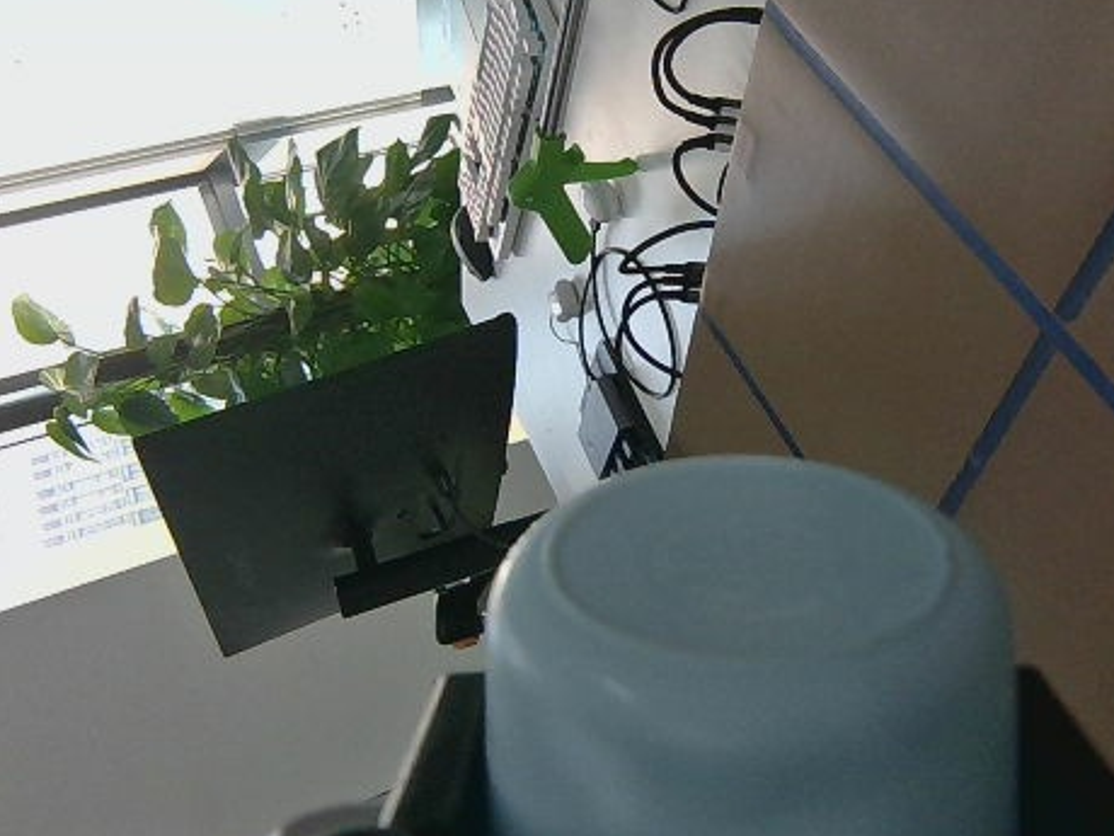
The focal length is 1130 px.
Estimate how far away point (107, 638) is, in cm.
233.4
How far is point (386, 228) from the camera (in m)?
2.974
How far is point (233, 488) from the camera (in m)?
0.950
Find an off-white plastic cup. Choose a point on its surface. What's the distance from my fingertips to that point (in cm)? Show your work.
Where the fingertips would meet: pixel (736, 721), depth ≈ 16.0 cm
Off-white plastic cup: pixel (754, 667), depth ≈ 10.3 cm
Forward = object depth − fingertip depth = 10.3 − 16.0 = -5.7 cm
Right of the fingertips ≈ -0.3 cm
Down from the fingertips ≈ -2.5 cm
Total distance = √(forward² + right² + down²) = √((-5.7)² + (-0.3)² + (-2.5)²) = 6.2 cm
